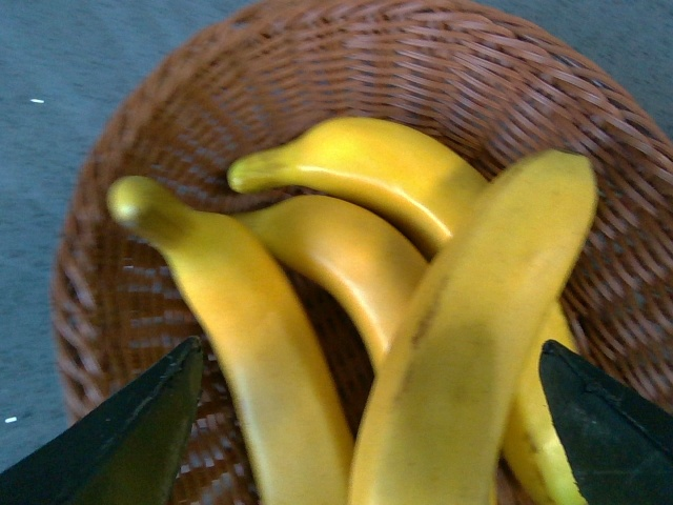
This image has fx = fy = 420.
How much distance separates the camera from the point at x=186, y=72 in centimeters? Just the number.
17.6
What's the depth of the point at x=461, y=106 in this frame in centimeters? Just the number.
20.7
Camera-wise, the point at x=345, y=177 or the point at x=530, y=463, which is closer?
point at x=530, y=463
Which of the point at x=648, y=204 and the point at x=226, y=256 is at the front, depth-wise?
point at x=226, y=256
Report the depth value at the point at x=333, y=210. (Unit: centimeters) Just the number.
17.1
